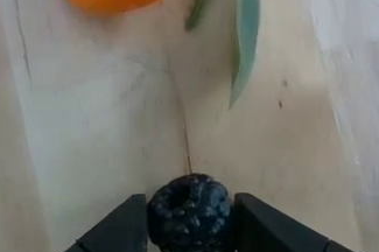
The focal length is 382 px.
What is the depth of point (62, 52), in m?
0.110
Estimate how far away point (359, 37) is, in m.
0.112
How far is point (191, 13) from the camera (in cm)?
11.0
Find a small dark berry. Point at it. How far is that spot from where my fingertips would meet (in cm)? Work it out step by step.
Where the fingertips would meet: pixel (199, 214), depth ≈ 10.9 cm
Small dark berry: pixel (189, 222), depth ≈ 9.0 cm
Forward = object depth − fingertip depth = 9.0 − 10.9 = -1.9 cm
Right of the fingertips ≈ -0.4 cm
Down from the fingertips ≈ -0.1 cm
Total distance = √(forward² + right² + down²) = √((-1.9)² + (-0.4)² + (-0.1)²) = 1.9 cm
